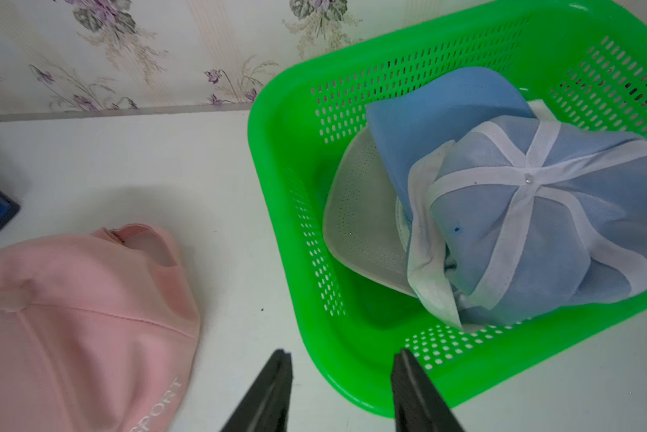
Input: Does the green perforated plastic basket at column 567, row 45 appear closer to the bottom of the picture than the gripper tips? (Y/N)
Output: N
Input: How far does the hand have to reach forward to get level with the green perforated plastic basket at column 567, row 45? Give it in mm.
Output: 265 mm
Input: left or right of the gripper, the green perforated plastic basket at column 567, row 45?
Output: right
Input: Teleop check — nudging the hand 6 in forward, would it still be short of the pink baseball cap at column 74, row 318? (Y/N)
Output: N
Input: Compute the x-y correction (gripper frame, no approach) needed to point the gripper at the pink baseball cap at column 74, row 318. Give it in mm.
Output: 175 mm left; 53 mm down
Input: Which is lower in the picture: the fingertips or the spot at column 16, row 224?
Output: the fingertips
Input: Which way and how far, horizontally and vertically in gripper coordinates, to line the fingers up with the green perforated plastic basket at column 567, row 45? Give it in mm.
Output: 238 mm right; 103 mm up
